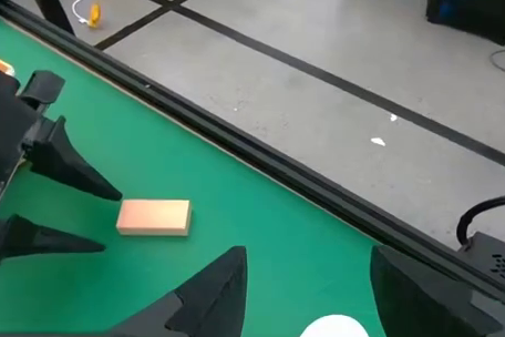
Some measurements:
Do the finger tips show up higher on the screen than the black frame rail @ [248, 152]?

no

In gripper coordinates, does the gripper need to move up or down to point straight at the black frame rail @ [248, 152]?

down

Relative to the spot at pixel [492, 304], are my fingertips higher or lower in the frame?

higher

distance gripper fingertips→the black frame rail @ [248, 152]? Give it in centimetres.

25.9 cm

